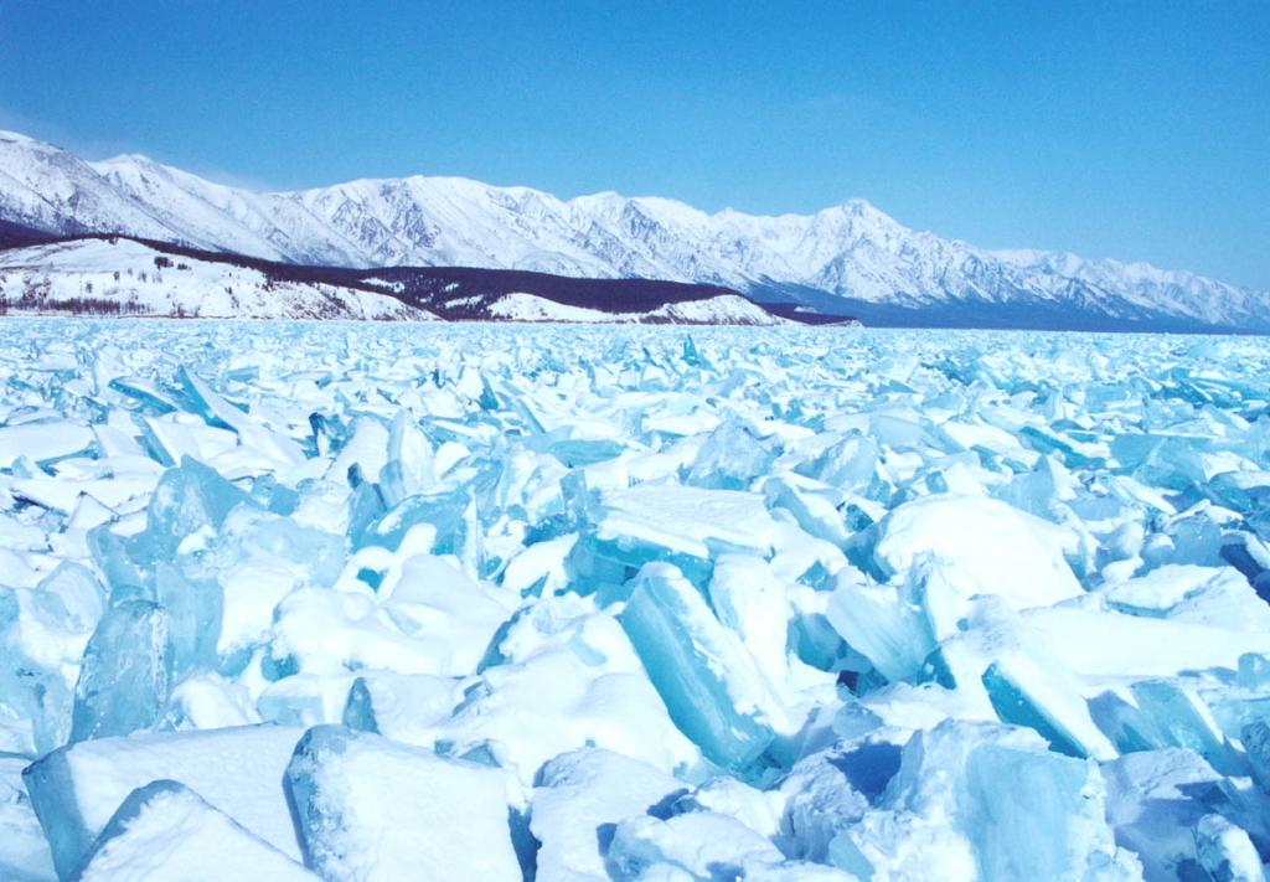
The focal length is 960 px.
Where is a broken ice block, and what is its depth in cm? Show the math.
Location: (980, 550)
Edge pixels: (878, 526), (1070, 570)
Apparent span = √((1070 − 878)² + (570 − 526)²) = 197 px
Real span ≈ 95.2 cm
Distance = focal length × real span / apparent span = 960 × 95.2 / 197 = 463.9 cm
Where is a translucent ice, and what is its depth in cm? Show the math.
Location: (700, 669)
Edge pixels: (639, 574), (758, 756)
Apparent span = √((758 − 639)² + (756 − 574)²) = 217 px
Real span ≈ 78.8 cm
Distance = focal length × real span / apparent span = 960 × 78.8 / 217 = 348.6 cm
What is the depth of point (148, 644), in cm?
307.3
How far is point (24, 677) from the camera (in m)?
3.43
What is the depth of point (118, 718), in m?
3.03
